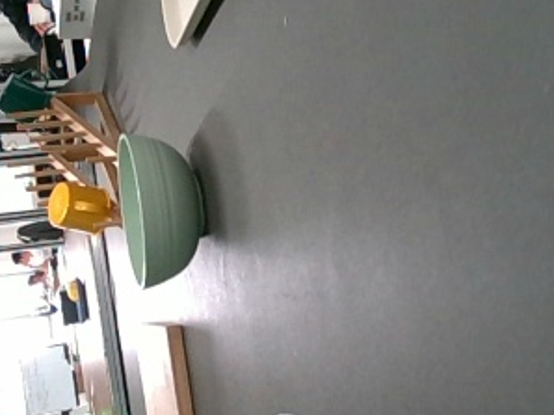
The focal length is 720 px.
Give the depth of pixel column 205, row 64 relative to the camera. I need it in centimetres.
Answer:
54.4 centimetres
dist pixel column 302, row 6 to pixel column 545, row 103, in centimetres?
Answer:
18.0 centimetres
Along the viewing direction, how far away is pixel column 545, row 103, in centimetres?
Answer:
19.7 centimetres
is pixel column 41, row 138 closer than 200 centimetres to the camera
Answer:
yes
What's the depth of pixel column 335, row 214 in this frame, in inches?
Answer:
13.4 inches
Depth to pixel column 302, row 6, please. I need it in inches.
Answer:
13.9 inches
